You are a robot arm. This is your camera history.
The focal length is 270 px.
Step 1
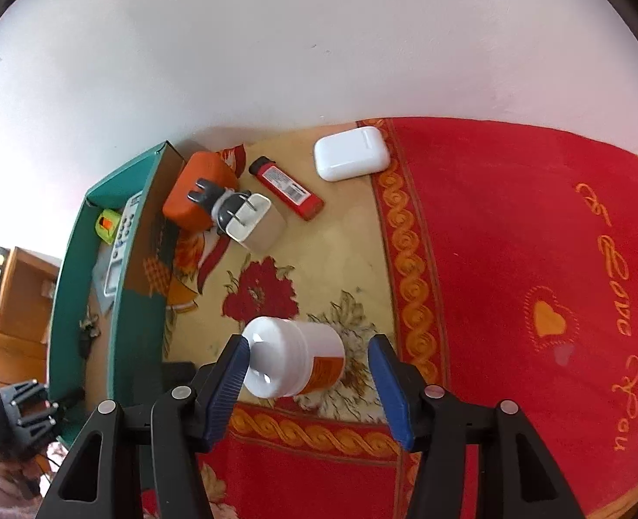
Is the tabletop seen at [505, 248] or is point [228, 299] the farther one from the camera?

Point [228, 299]

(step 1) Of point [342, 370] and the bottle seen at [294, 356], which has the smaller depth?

The bottle seen at [294, 356]

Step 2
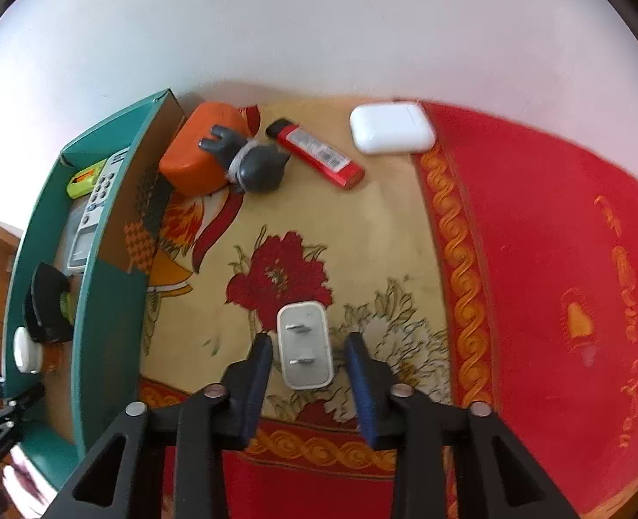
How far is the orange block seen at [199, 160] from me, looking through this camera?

14.5 centimetres

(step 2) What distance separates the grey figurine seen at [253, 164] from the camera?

14.6 centimetres

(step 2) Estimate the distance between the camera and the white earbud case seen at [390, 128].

15.6 centimetres

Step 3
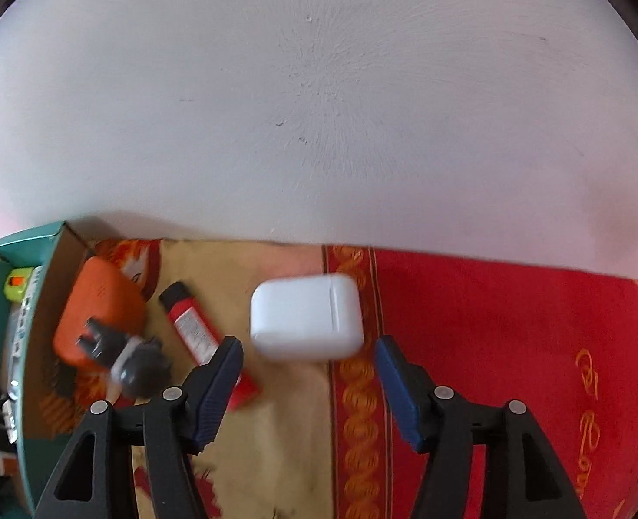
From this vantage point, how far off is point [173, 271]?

15.8 centimetres

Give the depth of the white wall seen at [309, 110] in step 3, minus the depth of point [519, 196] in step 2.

-5.9 centimetres

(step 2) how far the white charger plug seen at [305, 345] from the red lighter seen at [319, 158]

11.3 centimetres

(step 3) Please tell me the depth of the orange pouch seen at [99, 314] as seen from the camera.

10.6 centimetres

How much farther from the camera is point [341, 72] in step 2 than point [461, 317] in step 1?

3.2 centimetres

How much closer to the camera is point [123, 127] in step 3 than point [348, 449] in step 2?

2.1 centimetres

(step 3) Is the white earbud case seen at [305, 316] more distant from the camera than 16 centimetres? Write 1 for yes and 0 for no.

0

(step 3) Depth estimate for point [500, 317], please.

13.7 centimetres

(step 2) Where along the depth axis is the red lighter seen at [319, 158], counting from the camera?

16.3 centimetres

